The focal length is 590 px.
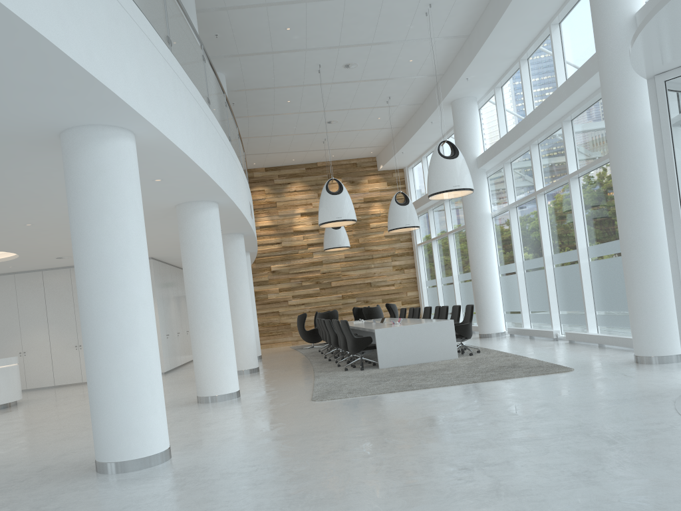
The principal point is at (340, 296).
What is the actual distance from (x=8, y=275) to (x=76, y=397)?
16.8 feet

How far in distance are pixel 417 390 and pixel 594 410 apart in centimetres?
278

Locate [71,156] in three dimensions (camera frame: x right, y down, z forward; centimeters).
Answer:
(-241, -125, 528)

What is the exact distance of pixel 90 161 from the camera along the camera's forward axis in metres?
5.24

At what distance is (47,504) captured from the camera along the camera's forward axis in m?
4.48

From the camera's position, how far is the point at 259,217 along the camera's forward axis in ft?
71.9

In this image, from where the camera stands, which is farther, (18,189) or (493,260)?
(493,260)

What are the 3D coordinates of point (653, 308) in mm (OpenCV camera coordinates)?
(4086, 157, 7701)

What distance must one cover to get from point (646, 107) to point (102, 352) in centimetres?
721

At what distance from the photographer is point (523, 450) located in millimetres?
4434

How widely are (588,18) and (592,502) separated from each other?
31.0ft

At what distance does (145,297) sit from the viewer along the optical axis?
5440mm

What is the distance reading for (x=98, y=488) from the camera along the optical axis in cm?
477

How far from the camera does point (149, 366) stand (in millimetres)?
5392

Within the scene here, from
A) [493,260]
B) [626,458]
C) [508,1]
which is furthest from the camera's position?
[493,260]

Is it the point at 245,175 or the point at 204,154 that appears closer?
the point at 204,154

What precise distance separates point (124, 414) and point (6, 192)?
3777mm

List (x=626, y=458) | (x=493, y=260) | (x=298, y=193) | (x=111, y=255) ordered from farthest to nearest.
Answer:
(x=298, y=193)
(x=493, y=260)
(x=111, y=255)
(x=626, y=458)

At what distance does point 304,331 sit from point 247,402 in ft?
33.1

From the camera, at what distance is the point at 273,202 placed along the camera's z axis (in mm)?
21976

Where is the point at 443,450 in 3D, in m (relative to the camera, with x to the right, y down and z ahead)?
(0.82, 1.23, 4.70)

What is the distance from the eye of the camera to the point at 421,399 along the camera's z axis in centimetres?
713
